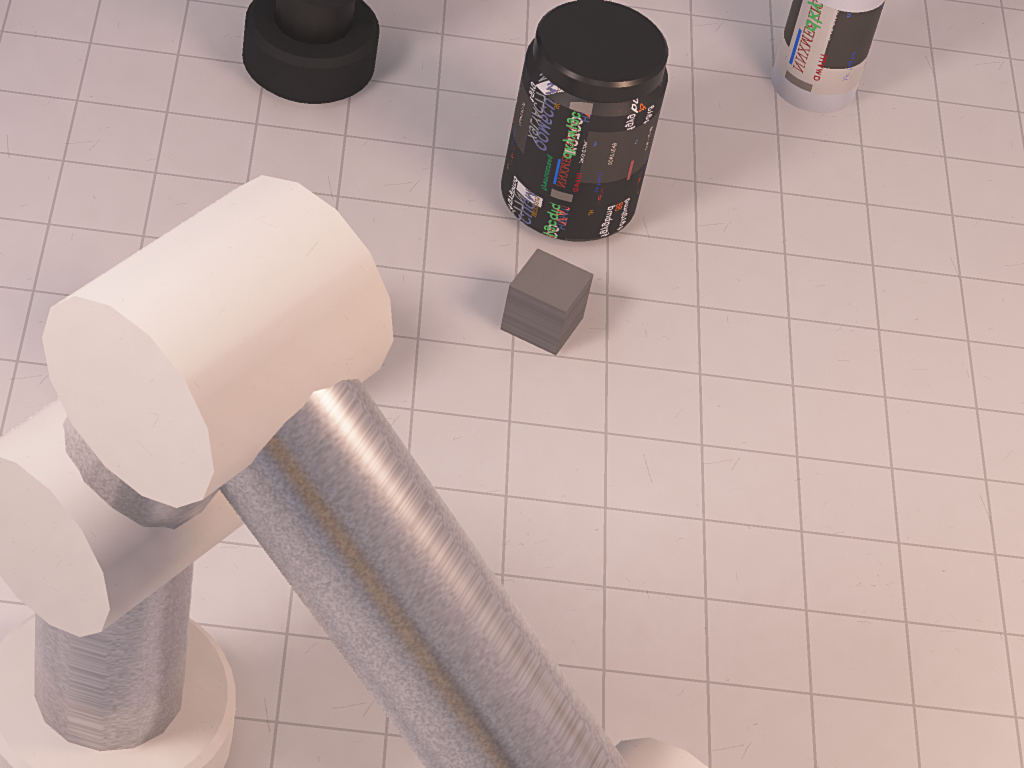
Prompt: Tell me how far into the scene the cube at column 546, row 301 sits, measured from the camera.
Response: about 1.35m

Prompt: which is nearer, point column 246, row 230 or point column 270, row 0
Response: point column 246, row 230

Prompt: Determine whether point column 1006, row 362 or point column 25, row 725 is closer to the camera.
Response: point column 25, row 725

Prompt: What's the distance from my viewpoint to the jar at column 585, row 120?
Response: about 1.36m

Prompt: Depth reading at point column 1007, row 273?
Response: about 1.48m

Prompt: I want to know how far point column 590, row 63 is from the camera.
Response: about 1.36m

Prompt: What distance separates point column 5, row 627 from the camera?
Response: about 1.20m

Prompt: Find the real distance, not the image one, between the jar at column 585, row 120 and point column 5, row 627.
Response: about 0.42m

